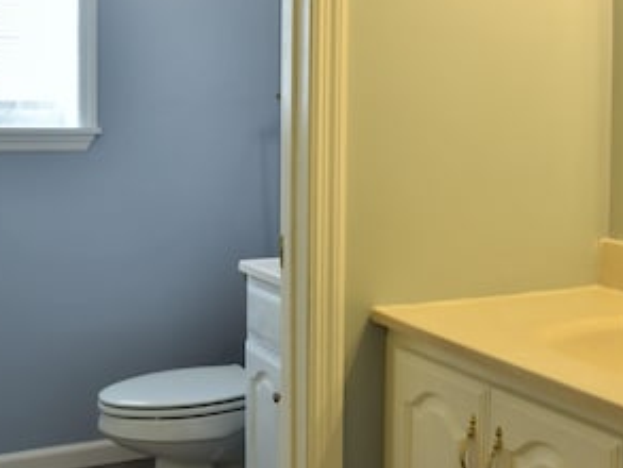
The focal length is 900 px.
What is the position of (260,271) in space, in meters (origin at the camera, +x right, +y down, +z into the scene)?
(-0.13, 0.09, 2.36)

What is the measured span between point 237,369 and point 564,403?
5.93ft

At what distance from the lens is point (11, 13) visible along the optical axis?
3018mm

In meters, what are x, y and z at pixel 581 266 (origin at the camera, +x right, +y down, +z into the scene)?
(0.59, 0.07, 1.94)

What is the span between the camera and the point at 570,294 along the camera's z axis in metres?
1.89

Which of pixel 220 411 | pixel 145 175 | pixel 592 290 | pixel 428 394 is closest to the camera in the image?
pixel 428 394

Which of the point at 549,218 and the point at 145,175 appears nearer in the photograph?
the point at 549,218

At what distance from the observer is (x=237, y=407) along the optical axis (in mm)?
2703

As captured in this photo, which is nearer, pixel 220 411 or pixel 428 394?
pixel 428 394

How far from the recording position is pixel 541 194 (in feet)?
6.12

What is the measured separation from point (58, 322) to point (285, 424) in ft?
5.24

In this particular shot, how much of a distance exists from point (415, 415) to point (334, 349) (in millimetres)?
189

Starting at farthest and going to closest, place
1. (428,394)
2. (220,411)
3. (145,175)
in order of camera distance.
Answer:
(145,175), (220,411), (428,394)

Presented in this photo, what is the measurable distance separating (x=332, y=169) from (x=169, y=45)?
1722mm

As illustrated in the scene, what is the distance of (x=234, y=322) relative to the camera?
3.41m

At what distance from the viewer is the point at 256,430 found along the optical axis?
2.44 metres

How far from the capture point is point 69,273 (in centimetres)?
314

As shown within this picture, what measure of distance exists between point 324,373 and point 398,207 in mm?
338

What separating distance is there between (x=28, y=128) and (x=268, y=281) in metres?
1.15

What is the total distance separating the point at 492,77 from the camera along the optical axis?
1.78 meters

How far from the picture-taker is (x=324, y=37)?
1609mm

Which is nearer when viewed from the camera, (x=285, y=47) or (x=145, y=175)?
(x=285, y=47)

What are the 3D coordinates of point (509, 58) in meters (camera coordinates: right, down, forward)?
(0.40, -0.36, 1.79)
